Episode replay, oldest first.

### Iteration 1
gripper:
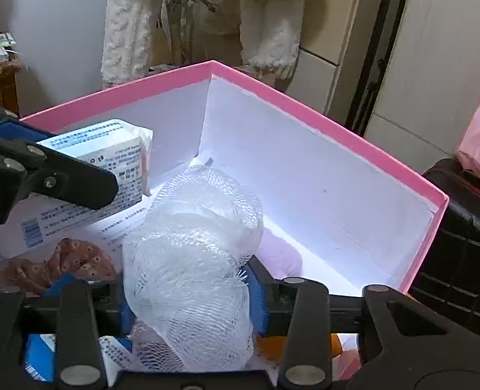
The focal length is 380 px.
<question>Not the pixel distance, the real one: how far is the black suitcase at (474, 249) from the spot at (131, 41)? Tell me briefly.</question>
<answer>The distance is about 85.8 cm.</answer>

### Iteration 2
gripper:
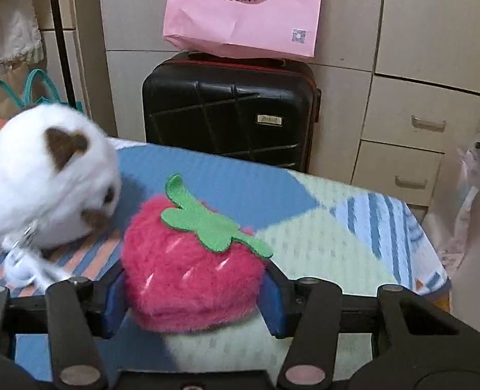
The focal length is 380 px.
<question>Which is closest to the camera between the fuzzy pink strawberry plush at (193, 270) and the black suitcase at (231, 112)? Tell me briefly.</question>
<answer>The fuzzy pink strawberry plush is nearer the lens.</answer>
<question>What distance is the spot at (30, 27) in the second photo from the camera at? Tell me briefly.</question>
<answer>99.6 cm, roughly.</answer>
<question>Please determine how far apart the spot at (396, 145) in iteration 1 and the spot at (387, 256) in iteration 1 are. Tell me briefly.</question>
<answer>roughly 74.1 cm</answer>
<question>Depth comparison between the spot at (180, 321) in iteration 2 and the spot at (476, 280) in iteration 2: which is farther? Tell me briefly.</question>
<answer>The spot at (476, 280) in iteration 2 is more distant.</answer>
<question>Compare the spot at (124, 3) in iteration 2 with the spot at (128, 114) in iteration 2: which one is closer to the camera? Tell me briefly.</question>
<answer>The nearer one is the spot at (124, 3) in iteration 2.</answer>
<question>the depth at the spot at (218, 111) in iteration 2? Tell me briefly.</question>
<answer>Roughly 74.0 cm from the viewpoint.</answer>
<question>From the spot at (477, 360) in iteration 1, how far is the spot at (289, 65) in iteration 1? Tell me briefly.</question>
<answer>About 114.5 cm, straight-line.</answer>
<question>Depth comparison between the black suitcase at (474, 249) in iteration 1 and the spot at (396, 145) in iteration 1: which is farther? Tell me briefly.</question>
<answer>The spot at (396, 145) in iteration 1 is deeper.</answer>
